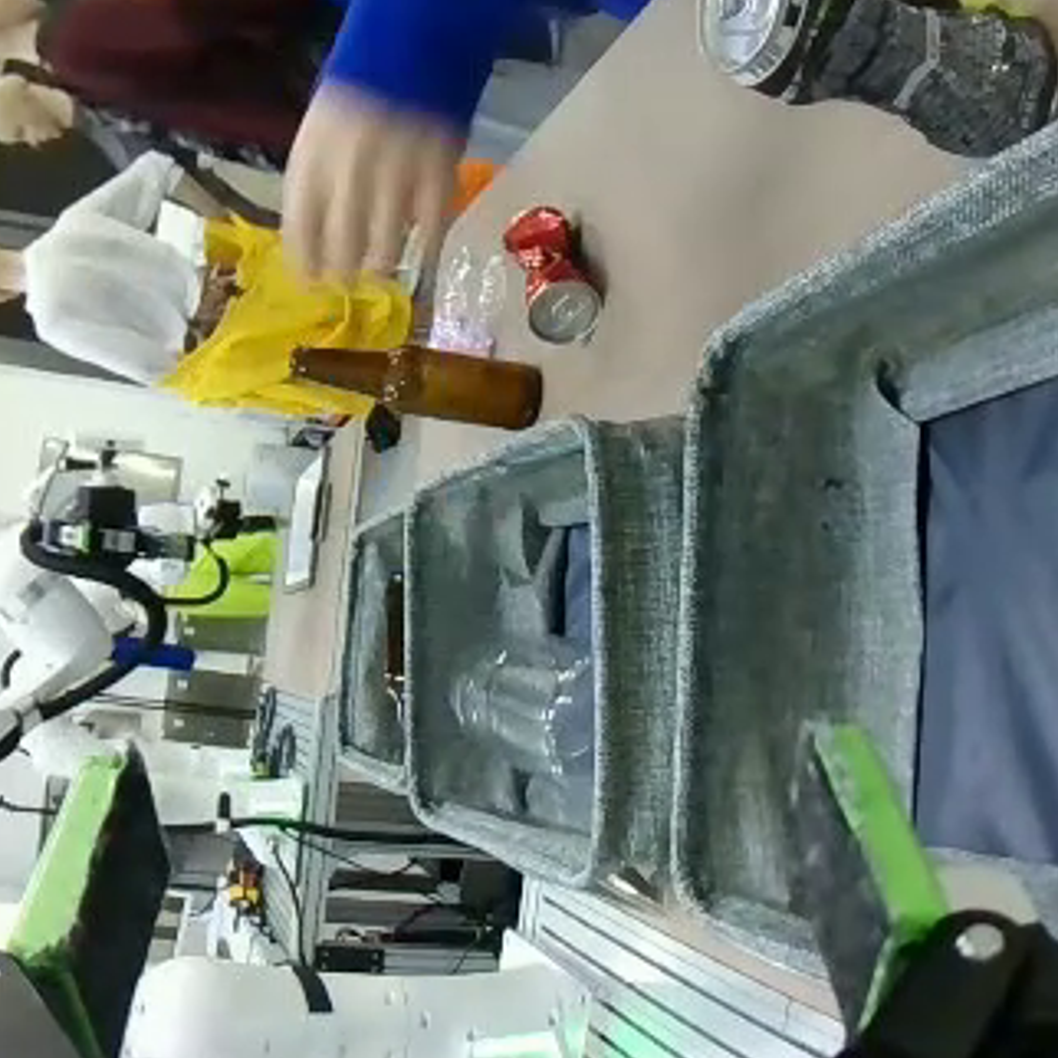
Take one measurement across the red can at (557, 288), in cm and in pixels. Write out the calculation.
Physical size ~ 10.5 cm
Opposite edges: (533, 207), (573, 339)
Size in pixels = sqrt((573 - 533)**2 + (339 - 207)**2) = 138 px
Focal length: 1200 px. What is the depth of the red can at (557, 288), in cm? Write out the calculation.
Distance from the camera = focal length * physical size / size in pixels = 1200 * 10.5 / 138 = 91.3 cm
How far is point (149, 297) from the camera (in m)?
2.638
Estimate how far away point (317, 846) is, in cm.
221.3
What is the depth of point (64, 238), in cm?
260.1
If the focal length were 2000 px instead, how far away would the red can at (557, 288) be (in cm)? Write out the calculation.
Distance from the camera = focal length * physical size / size in pixels = 2000 * 10.5 / 138 = 152.2 cm
